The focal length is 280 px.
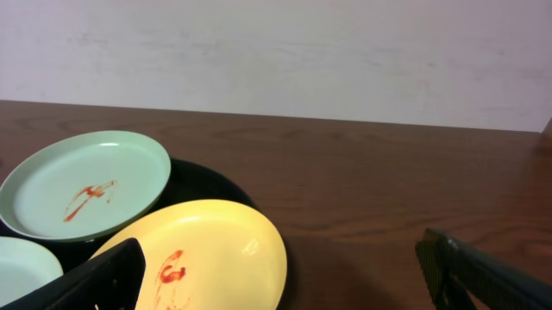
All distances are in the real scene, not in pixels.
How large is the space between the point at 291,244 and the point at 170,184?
18.6cm

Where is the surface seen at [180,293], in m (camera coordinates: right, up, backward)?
(-0.080, -0.120, -0.239)

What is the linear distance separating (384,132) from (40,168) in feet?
1.90

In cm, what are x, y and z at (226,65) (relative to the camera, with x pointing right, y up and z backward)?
(-9.6, 18.0, -57.3)

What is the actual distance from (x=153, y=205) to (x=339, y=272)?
0.708 ft

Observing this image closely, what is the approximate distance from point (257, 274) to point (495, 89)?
24.61 inches

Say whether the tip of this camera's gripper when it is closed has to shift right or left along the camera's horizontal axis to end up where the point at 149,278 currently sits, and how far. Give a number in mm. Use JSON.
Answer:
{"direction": "left", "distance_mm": 112}

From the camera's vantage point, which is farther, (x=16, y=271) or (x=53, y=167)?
(x=53, y=167)

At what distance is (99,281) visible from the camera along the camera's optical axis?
73 mm

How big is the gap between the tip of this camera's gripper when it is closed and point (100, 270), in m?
0.05

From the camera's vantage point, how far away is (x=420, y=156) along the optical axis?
1.647 ft

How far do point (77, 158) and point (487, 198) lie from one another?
1.925 ft

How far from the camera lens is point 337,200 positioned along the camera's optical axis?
383 millimetres

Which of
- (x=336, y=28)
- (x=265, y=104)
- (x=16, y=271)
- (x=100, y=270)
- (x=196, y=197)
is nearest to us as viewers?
(x=100, y=270)

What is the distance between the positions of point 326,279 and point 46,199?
13.09 inches

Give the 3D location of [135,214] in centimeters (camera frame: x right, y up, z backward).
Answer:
(-15.0, -6.7, -30.5)

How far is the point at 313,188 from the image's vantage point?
1.325 feet

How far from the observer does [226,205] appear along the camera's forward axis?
1.025ft

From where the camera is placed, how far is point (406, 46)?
54.5cm

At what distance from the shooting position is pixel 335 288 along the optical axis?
267 millimetres

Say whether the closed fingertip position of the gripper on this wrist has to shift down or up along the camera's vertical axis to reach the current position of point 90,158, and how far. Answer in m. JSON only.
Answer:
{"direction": "up", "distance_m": 0.029}

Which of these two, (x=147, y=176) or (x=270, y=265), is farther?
(x=147, y=176)

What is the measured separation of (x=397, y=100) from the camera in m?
0.60

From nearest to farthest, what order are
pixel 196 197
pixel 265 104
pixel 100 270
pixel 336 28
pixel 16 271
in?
pixel 100 270
pixel 16 271
pixel 196 197
pixel 336 28
pixel 265 104

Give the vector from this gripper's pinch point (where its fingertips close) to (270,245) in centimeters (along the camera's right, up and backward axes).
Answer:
(-0.3, -5.4, -17.4)

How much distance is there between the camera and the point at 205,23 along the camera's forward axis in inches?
20.99

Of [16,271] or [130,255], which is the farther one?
[16,271]
